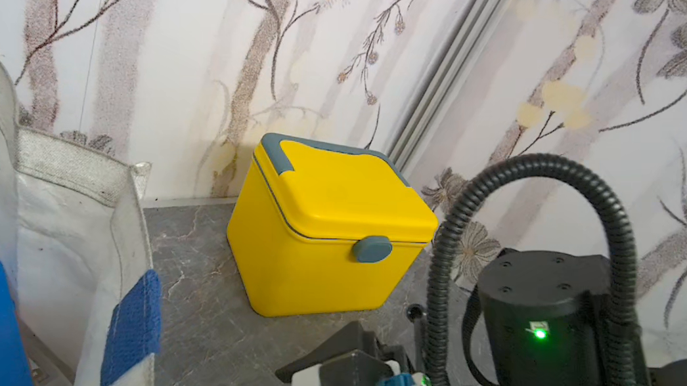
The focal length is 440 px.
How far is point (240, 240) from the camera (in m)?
0.54
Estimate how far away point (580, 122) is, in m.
0.66
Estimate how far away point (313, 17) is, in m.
0.60
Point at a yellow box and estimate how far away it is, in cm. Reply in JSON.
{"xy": [330, 229], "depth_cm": 44.7}
